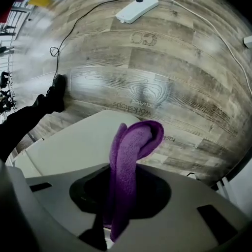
In this image, the depth of the surface at (187, 92) is roughly 25.9 cm.
In this image, the depth of the surface at (166, 162) is roughly 45.8 cm.
In this image, the depth of the surface at (152, 94) is roughly 30.2 cm.
In this image, the depth of the surface at (112, 68) is roughly 28.7 cm.
